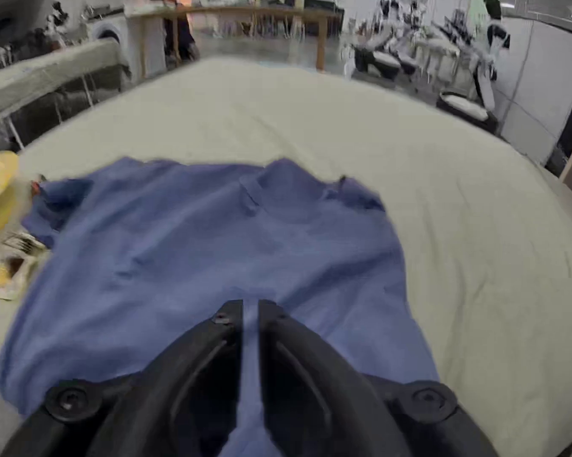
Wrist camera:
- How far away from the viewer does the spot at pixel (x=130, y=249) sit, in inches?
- 7.7 in
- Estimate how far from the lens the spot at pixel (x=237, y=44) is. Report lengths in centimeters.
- 404.2 cm
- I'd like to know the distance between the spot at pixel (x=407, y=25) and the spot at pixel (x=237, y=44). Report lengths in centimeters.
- 348.8 cm
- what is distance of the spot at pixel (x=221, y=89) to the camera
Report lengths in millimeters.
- 565 mm
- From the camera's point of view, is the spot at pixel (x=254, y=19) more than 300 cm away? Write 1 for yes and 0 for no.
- 1
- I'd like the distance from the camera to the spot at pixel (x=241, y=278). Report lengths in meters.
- 0.201 m
